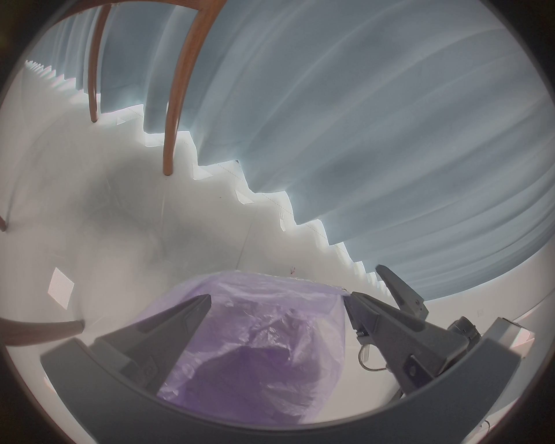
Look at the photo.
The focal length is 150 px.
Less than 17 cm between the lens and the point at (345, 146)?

Nope.

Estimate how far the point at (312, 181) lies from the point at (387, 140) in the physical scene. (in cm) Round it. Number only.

27

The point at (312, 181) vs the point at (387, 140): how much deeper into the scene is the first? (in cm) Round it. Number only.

17

